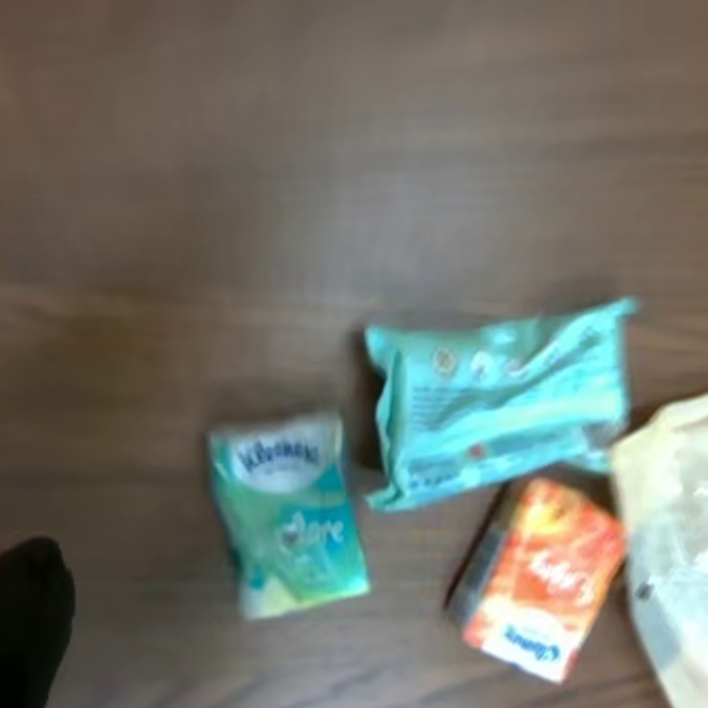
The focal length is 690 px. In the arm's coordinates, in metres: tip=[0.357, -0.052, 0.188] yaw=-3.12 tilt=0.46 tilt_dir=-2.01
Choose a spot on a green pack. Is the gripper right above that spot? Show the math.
Green pack: at (279, 462)
Spot straight below the gripper: (309, 396)
Offset right in the image ≈ -0.012 m
Offset up in the image ≈ -0.022 m
Image right, in the arm's axes = (cos(yaw), sin(yaw)) = (cos(-3.12), sin(-3.12)) = (-1.000, -0.022)
Image up, in the arm's axes = (-sin(yaw), cos(yaw)) = (0.022, -1.000)
Move = offset right * image right + offset up * image up = -0.012 * (-1.000, -0.022) + (-0.022) * (0.022, -1.000) = (0.012, 0.022) m
New position = tip + move = (0.357, -0.052) + (0.012, 0.022) = (0.369, -0.030) m
Distance to move = sqrt(0.012^2 + 0.022^2) = 0.025 m
Lined up (within 0.02 m)? 0.025 >= 0.02, so no
